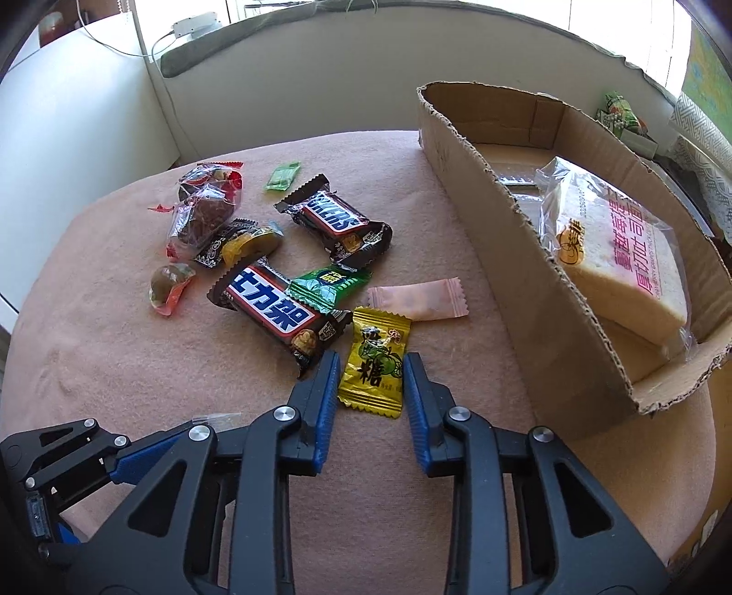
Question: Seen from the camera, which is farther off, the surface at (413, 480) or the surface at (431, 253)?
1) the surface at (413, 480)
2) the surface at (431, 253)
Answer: 2

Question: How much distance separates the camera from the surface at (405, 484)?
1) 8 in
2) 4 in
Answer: 2

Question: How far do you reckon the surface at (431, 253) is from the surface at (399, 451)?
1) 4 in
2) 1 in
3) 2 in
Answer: 1

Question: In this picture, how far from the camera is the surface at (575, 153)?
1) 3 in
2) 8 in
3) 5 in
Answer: 2

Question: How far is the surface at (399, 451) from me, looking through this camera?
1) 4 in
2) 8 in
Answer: 1

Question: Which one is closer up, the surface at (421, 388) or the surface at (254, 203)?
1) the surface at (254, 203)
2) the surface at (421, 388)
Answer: 2

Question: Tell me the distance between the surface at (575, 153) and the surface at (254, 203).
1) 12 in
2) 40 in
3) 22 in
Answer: 1

